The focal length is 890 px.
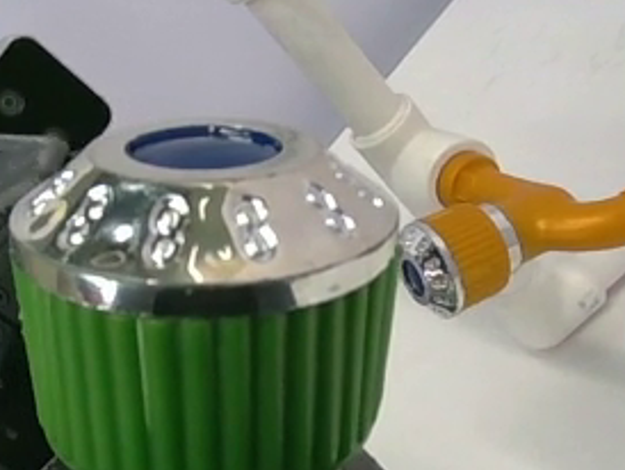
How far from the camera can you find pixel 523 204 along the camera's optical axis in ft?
1.131

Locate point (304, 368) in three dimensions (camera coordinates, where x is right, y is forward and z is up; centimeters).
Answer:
(-0.1, 8.5, -1.3)

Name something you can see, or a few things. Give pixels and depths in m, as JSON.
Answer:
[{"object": "orange faucet", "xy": [528, 231], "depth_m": 0.335}]

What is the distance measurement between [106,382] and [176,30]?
78.4 cm

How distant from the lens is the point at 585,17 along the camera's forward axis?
0.728 meters

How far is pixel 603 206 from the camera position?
0.333 meters

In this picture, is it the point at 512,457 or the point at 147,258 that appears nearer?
the point at 147,258

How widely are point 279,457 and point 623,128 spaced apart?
563 mm

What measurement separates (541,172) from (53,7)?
0.434 meters

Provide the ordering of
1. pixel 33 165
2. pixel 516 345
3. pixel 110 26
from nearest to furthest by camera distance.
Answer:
pixel 33 165, pixel 516 345, pixel 110 26

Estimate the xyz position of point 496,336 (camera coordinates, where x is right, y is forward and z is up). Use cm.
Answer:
(10.8, 54.0, -6.1)

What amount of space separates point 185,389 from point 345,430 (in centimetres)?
2.0

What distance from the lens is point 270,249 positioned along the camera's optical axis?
3.28 inches

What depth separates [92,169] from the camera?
0.301 ft

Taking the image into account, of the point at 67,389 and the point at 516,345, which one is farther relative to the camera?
the point at 516,345

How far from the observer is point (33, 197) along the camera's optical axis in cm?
9.4

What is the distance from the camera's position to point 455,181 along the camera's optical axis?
391mm

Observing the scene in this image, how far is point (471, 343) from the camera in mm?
549
